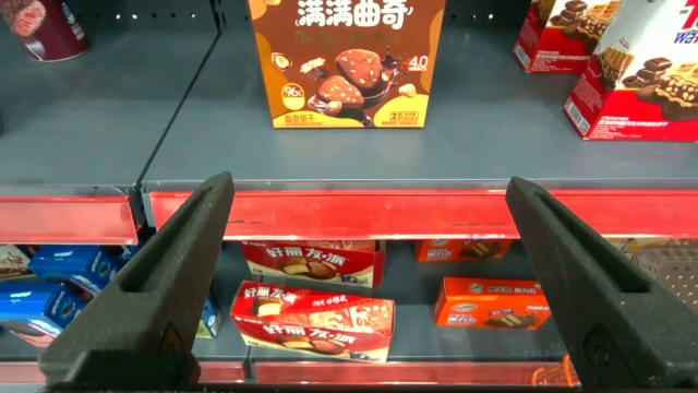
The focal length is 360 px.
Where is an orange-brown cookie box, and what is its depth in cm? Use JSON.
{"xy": [325, 323], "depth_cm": 52.8}
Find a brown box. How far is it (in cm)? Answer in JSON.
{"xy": [347, 50], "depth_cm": 26.9}
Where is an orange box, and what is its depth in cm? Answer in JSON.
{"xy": [481, 301], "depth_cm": 57.0}
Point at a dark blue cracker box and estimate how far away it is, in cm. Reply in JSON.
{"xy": [39, 305], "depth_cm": 52.7}
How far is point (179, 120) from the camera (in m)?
0.342
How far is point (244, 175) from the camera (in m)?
0.287
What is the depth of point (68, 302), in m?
0.556
